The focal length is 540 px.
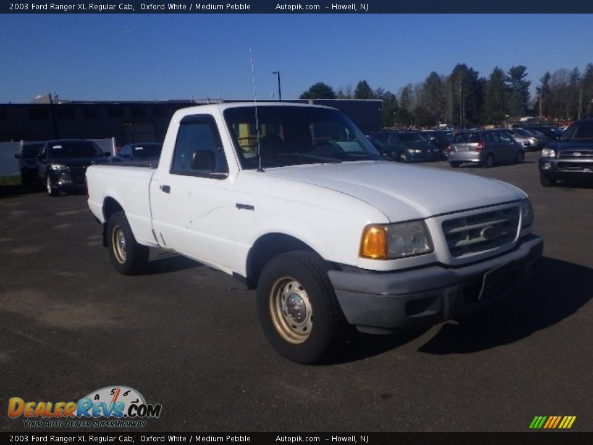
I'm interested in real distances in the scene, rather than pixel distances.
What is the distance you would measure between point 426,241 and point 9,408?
9.51 feet

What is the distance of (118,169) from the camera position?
6.52 m

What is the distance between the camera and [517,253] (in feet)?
13.1

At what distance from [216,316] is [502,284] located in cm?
258

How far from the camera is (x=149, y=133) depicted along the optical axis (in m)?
50.1

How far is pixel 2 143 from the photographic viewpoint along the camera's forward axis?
31188 mm

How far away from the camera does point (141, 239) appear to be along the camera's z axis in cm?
610

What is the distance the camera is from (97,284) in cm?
636

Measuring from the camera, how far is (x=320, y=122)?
535 cm

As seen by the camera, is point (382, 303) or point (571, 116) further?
point (571, 116)

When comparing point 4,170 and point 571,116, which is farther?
point 571,116

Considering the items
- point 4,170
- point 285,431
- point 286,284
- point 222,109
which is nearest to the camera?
point 285,431

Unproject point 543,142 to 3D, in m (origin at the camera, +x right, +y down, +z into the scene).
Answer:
(15.39, -4.98, 33.81)

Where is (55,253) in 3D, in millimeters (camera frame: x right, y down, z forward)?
(-3662, 464, 8250)

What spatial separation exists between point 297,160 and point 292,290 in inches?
53.9

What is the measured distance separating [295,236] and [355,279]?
60cm

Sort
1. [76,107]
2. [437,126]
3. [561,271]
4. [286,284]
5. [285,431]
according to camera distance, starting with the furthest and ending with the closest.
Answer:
[437,126], [76,107], [561,271], [286,284], [285,431]

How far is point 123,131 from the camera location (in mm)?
49531

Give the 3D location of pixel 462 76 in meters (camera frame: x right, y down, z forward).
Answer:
(23.96, -21.01, 78.50)

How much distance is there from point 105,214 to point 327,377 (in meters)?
4.26

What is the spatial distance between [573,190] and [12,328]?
13.0 metres

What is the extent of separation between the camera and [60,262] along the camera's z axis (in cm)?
756

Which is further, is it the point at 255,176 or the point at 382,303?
the point at 255,176
